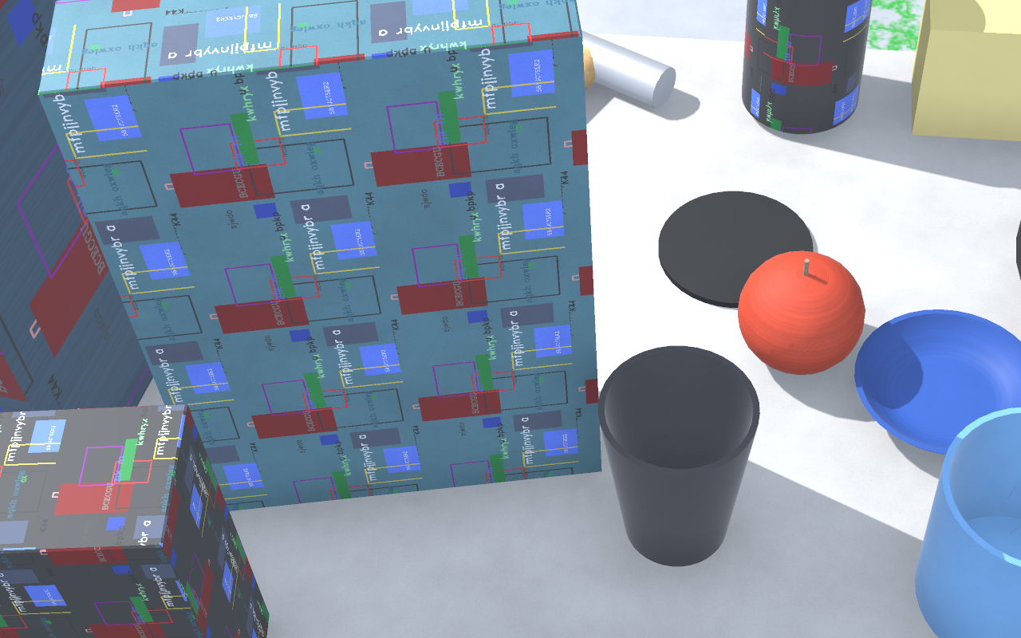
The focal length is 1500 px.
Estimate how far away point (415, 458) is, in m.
0.740
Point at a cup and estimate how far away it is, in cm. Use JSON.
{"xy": [677, 431], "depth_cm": 72.7}
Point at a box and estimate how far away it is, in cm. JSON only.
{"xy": [344, 231], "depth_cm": 61.6}
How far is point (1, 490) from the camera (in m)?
0.572
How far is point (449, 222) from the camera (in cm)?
61.7
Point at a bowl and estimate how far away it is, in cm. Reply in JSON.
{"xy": [937, 375], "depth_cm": 78.1}
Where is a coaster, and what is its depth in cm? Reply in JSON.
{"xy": [727, 242], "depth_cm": 85.2}
